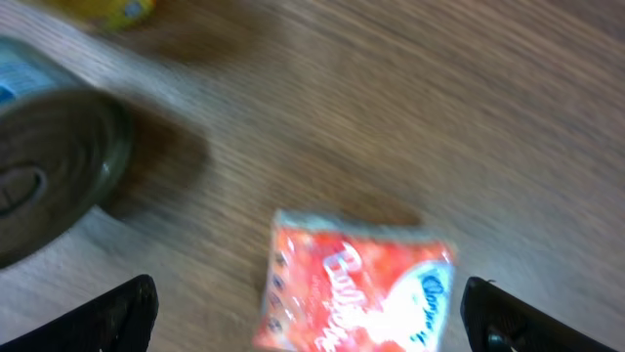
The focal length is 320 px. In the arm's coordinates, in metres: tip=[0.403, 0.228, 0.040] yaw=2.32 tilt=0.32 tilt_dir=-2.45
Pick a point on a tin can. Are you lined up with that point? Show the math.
Tin can: at (96, 15)
Where the gripper would land: (308, 267)
Error right in the image ≈ -0.083 m
Error up in the image ≈ 0.094 m
Image right, in the arm's axes = (cos(yaw), sin(yaw)) = (cos(2.32), sin(2.32)) = (-0.681, 0.732)
Image up, in the arm's axes = (-sin(yaw), cos(yaw)) = (-0.732, -0.681)
Move = error right × image right + error up × image up = -0.083 × (-0.681, 0.732) + 0.094 × (-0.732, -0.681) = (-0.012, -0.125) m
Target = tip + move = (0.403, 0.228) + (-0.012, -0.125) = (0.391, 0.103) m
Distance to move = √((-0.012)² + (-0.125)²) = 0.126 m
Lined up (within 0.02 m)? 0.126 ≥ 0.02, so no
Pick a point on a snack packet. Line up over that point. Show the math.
Snack packet: at (358, 279)
Where the gripper would land: (308, 267)
Error right in the image ≈ 0.018 m
Error up in the image ≈ -0.003 m
Image right, in the arm's axes = (cos(yaw), sin(yaw)) = (cos(2.32), sin(2.32)) = (-0.681, 0.732)
Image up, in the arm's axes = (-sin(yaw), cos(yaw)) = (-0.732, -0.681)
Move = error right × image right + error up × image up = 0.018 × (-0.681, 0.732) + (-0.003) × (-0.732, -0.681) = (-0.010, 0.015) m
Target = tip + move = (0.403, 0.228) + (-0.010, 0.015) = (0.393, 0.243) m
Distance to move = √((-0.010)² + 0.015²) = 0.018 m
Lined up before the move (within 0.02 m)? 0.018 < 0.02, so yes
